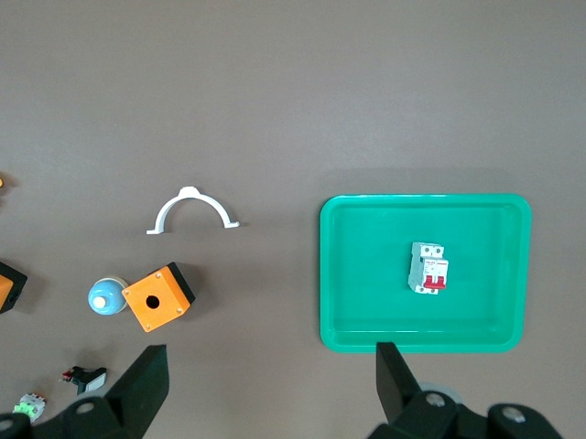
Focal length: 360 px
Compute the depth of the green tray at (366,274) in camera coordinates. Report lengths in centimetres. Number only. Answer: 60.0
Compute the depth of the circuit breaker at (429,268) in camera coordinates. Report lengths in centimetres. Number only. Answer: 52.9
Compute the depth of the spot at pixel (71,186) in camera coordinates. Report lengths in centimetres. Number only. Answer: 59.1
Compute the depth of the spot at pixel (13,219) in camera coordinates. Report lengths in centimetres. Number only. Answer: 60.1
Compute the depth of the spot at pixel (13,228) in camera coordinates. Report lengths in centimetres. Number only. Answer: 60.3
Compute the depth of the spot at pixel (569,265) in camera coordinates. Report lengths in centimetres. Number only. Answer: 58.8
